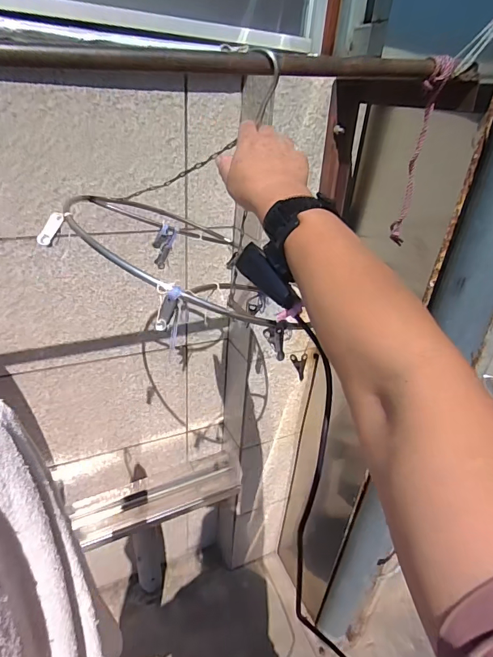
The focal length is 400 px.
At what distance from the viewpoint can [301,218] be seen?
0.324 meters

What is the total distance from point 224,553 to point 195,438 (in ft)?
1.987

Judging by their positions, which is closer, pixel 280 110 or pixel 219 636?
pixel 280 110

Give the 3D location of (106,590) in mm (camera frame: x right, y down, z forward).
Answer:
(-486, 909, 1381)

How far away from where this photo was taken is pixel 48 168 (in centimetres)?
73.3

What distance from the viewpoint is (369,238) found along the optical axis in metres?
0.883

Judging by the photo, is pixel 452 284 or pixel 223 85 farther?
pixel 223 85

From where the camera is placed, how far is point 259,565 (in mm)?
1532

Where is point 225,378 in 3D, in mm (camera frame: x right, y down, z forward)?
(-62, 147, 1165)

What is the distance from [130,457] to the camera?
3.814ft

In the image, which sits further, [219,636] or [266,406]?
[219,636]

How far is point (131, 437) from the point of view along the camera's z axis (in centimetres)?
113.1

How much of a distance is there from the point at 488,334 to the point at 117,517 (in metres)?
1.093

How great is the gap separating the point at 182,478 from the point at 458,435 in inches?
46.99

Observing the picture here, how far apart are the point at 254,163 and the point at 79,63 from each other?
0.611 ft

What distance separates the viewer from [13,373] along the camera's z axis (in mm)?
892

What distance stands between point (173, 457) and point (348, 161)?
0.958 meters

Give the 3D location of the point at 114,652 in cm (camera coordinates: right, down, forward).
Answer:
(-22.1, 54.3, 66.6)

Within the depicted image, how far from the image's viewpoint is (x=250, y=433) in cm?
114.7

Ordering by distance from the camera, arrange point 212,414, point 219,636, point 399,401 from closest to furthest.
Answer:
point 399,401
point 212,414
point 219,636

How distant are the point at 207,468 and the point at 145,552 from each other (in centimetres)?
38.3

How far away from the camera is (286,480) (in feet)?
4.422

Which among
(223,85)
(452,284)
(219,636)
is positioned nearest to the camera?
(452,284)
